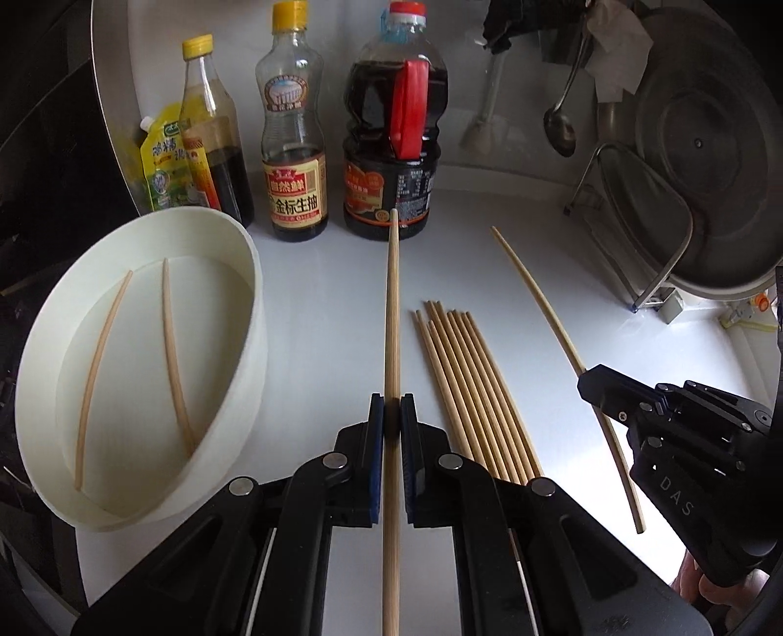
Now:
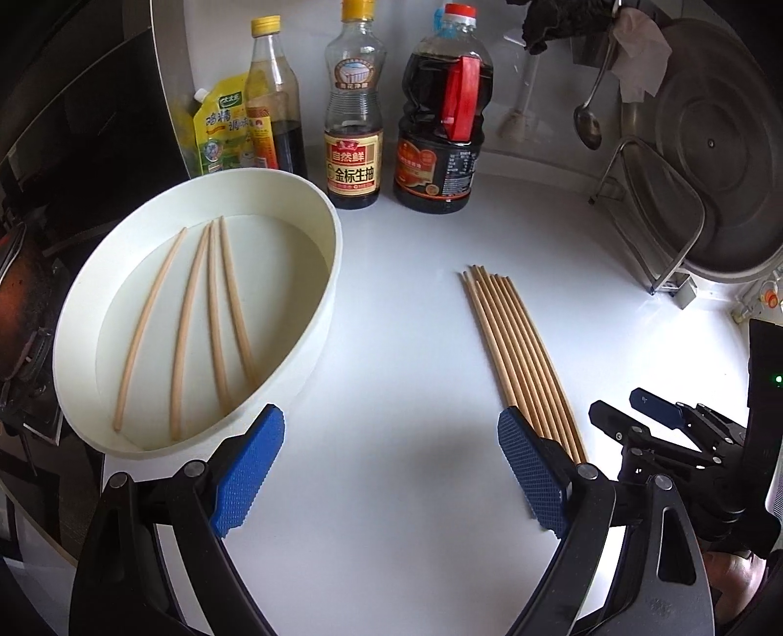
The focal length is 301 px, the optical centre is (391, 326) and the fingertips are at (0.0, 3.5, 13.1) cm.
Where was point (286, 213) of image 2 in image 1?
[219, 253]
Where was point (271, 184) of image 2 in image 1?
[201, 224]
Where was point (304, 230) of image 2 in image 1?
[237, 270]
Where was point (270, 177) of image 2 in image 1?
[199, 217]
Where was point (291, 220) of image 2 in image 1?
[225, 260]
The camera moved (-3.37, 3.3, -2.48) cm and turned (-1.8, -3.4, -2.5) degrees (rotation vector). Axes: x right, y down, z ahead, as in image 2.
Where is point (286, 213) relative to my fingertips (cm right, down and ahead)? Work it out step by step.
Match in image 1: (219, 253)
Lens distortion: too large to triangulate
Estimated depth ≈ 28.3 cm
Right of the camera ≈ -10.9 cm
Down from the camera ≈ -11.8 cm
From the fingertips = (right, down, depth) - fingertips = (-10.9, -11.8, 28.3) - (0.0, 3.5, 13.1) = (-10.9, -15.3, 15.2) cm
Would the fingertips close on that exact spot? no
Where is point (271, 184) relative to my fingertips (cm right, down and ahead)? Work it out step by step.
Match in image 1: (201, 224)
Lens distortion: too large to triangulate
Estimated depth ≈ 26.3 cm
Right of the camera ≈ -12.2 cm
Down from the camera ≈ -14.5 cm
From the fingertips = (right, down, depth) - fingertips = (-12.2, -14.5, 26.3) - (0.0, 3.5, 13.1) = (-12.2, -18.0, 13.2) cm
Would the fingertips close on that exact spot? no
